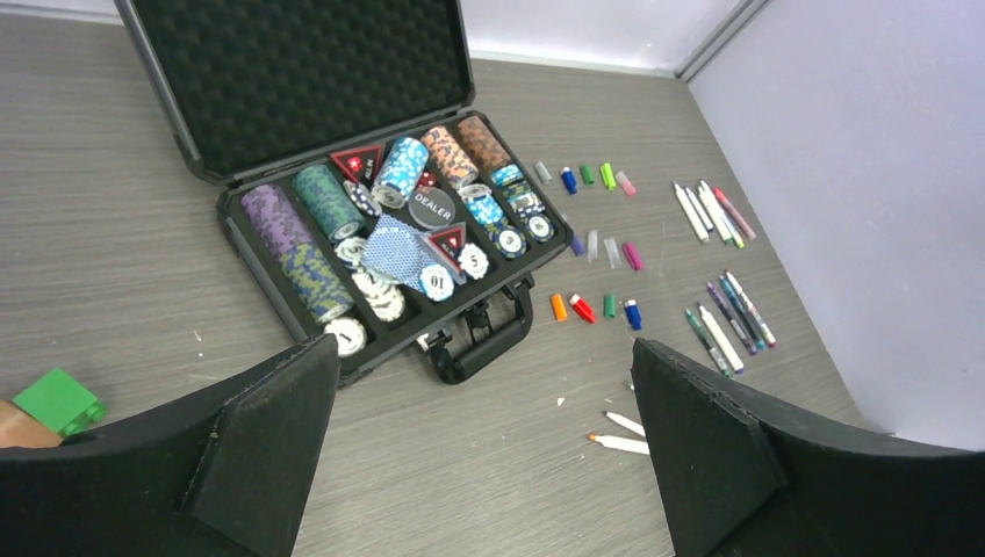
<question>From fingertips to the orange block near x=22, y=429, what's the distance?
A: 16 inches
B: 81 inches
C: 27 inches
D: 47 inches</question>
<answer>A: 16 inches</answer>
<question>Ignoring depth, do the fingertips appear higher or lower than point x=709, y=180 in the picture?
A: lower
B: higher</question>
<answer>A: lower</answer>
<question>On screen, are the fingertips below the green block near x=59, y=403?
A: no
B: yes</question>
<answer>A: no</answer>
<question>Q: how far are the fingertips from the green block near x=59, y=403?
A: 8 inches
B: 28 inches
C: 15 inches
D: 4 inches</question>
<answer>C: 15 inches</answer>
